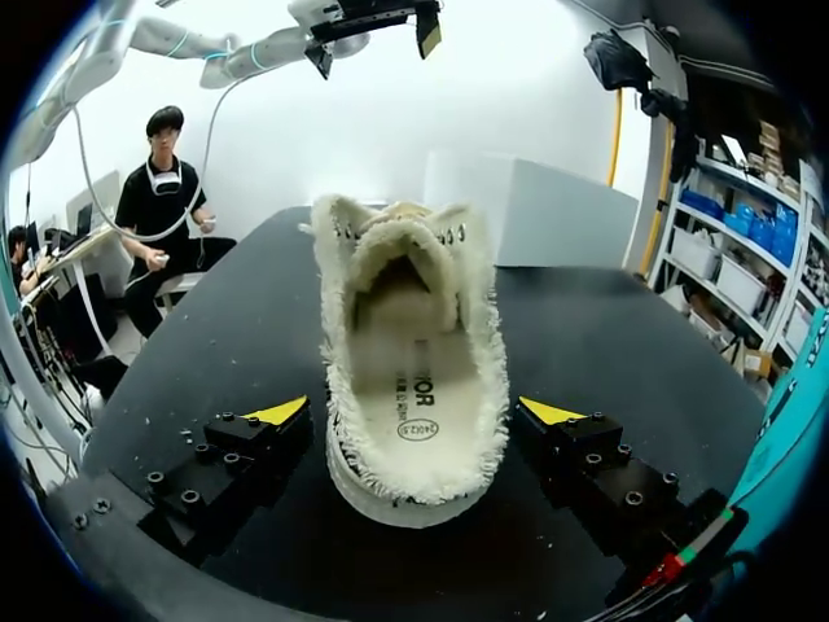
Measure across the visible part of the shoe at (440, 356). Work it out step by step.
Actual size ~ 7.1 cm
Opposite edges: (326, 365), (504, 352)
Apparent size = sqrt((504 - 326)**2 + (365 - 352)**2) = 178 px
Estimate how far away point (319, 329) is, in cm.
20.1
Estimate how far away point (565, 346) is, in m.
0.202
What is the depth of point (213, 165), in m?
1.140
